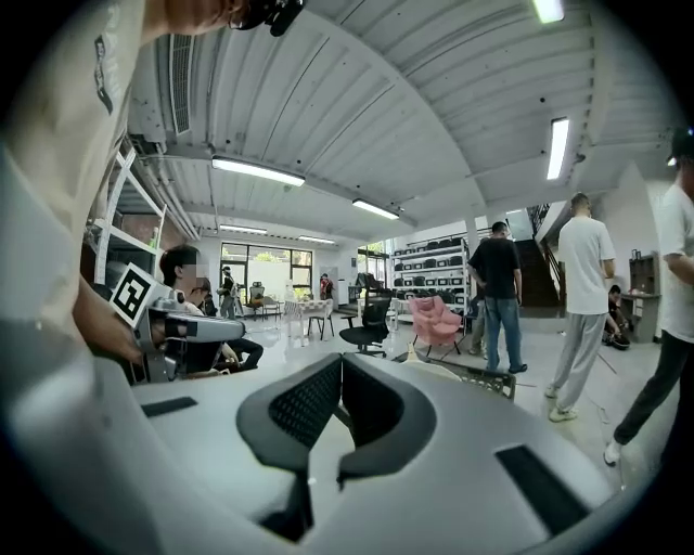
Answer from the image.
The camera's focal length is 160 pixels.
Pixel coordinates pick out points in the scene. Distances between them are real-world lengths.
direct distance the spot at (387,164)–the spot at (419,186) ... 0.91 meters
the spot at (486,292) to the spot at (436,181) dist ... 2.10 meters
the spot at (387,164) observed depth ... 2.21 meters
